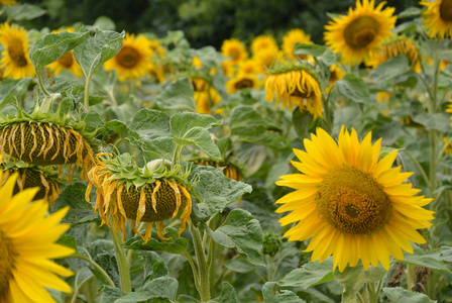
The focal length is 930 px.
Could you estimate how far the green leaf at <159, 243> is from the camera? Reply in plain English.
From the viewpoint of this photo, the green leaf at <159, 243> is 1.32m away.
How far away does the sunflower center disc at <353, 201> sit from the point where this was shot? Reply in plain English.
From the lens, the sunflower center disc at <353, 201> is about 1.33m away.
So how far is the green stem at <121, 262> from the blooming sunflower at <351, 202>? Reply in plain English.
Going straight from the green stem at <121, 262> to the blooming sunflower at <351, 202> covers 0.37m.
How far does the green stem at <121, 262> lie from the point of view of this shot? Reply in plain English.
The range from the camera to the green stem at <121, 262> is 1.44m.
Tell me how far into the scene the blooming sunflower at <351, 202> sits, measured from the camera. Reply in plain English.
The estimated depth of the blooming sunflower at <351, 202> from the camera is 1.33m.
Can you tell how far the spot at pixel <310, 215> is from the camera? Reply in plain English.
The distance between the lens and the spot at pixel <310, 215> is 1.38m.
